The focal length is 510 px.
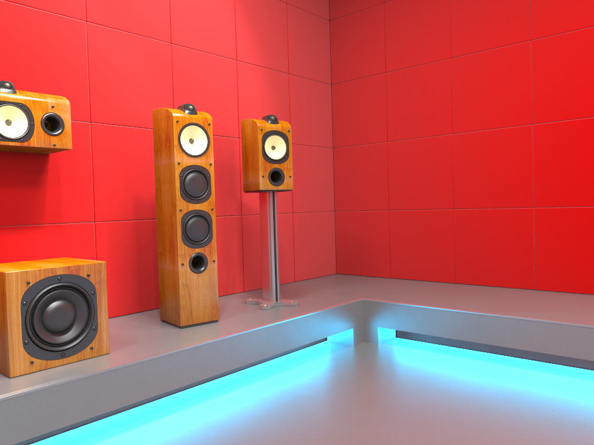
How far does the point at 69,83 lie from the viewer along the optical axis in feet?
8.19

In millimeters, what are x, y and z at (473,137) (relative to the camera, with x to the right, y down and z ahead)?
(1141, -553, 3323)

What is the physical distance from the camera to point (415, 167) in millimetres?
3609

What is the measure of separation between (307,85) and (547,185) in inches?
71.0

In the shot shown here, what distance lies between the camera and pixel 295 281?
3738 millimetres

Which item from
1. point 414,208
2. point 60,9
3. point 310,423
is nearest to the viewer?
point 310,423

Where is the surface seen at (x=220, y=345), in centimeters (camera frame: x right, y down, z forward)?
(-33, 52, 218)

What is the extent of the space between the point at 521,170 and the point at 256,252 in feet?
5.72

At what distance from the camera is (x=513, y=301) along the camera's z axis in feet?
9.20

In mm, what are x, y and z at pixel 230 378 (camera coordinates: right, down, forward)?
(-316, 734, 2425)

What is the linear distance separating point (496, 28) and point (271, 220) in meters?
1.86

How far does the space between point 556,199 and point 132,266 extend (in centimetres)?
244

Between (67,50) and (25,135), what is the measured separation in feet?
1.96

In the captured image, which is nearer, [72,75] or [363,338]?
[72,75]

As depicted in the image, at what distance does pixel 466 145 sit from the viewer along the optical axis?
3.36 m

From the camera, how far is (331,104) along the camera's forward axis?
406 cm

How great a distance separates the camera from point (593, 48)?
285cm

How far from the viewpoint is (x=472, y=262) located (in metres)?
3.36

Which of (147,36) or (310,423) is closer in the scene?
(310,423)

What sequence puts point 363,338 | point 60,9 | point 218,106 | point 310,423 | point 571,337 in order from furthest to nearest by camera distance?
point 218,106 > point 363,338 > point 60,9 > point 571,337 > point 310,423

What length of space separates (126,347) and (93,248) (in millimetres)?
719

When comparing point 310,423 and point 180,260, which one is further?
point 180,260

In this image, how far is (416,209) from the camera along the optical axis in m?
3.61
